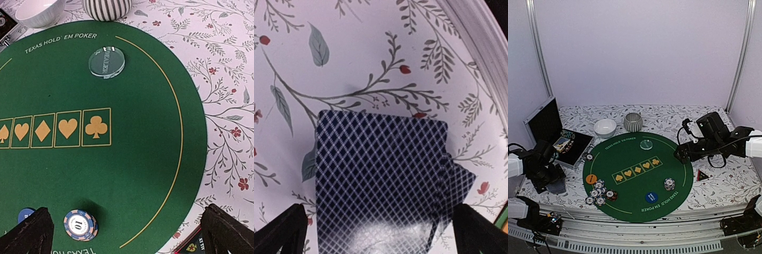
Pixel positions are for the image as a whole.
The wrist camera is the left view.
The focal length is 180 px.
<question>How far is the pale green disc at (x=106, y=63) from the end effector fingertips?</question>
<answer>Something like 9.5 in.</answer>
